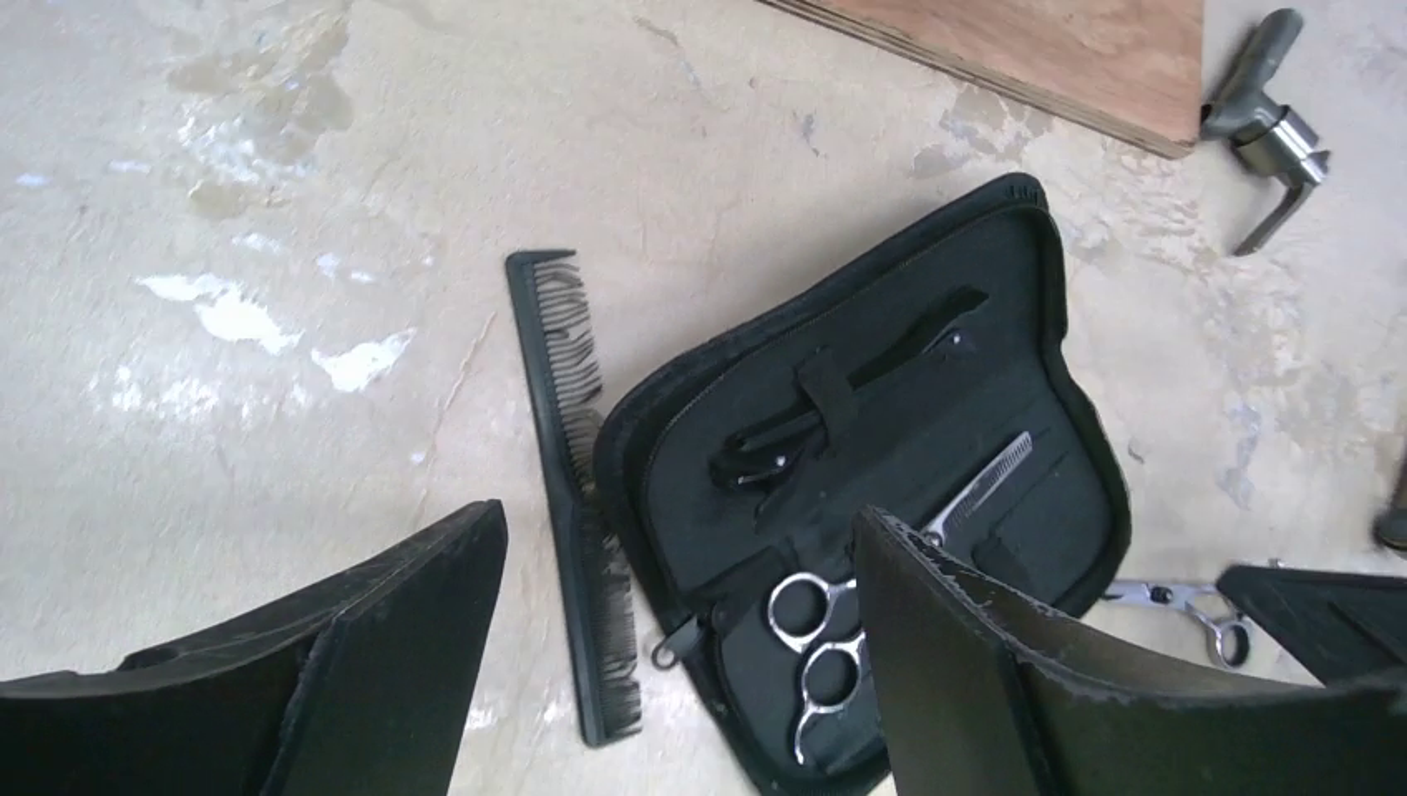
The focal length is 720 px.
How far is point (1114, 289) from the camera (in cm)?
35.1
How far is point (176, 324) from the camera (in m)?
0.21
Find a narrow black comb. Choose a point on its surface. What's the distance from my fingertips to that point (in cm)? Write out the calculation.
Where the fingertips would meet: at (676, 521), depth: about 14.8 cm
Narrow black comb: at (545, 281), depth: about 24.7 cm
Ahead = object depth - fingertip depth = 24.7 - 14.8 = 9.9 cm
Right of the fingertips: about -5.1 cm
Down from the fingertips: about -6.7 cm
Straight-line distance = sqrt(ahead^2 + right^2 + down^2) = sqrt(9.9^2 + (-5.1)^2 + (-6.7)^2) = 13.0 cm
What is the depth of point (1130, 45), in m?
0.35
